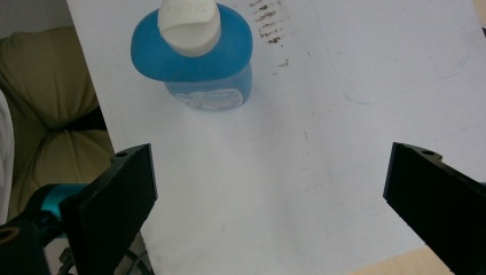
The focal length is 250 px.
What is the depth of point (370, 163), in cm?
31.4
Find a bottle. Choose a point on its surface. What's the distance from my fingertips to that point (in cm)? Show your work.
Where the fingertips would meet: at (262, 151), depth ~ 11.2 cm
Bottle: at (193, 54), depth ~ 13.8 cm
Forward = object depth - fingertip depth = 13.8 - 11.2 = 2.6 cm
Right of the fingertips ~ -3.6 cm
Down from the fingertips ~ -5.2 cm
Straight-line distance = sqrt(forward**2 + right**2 + down**2) = sqrt(2.6**2 + (-3.6)**2 + (-5.2)**2) = 6.8 cm
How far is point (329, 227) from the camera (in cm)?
31.1
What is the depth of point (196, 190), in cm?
31.2
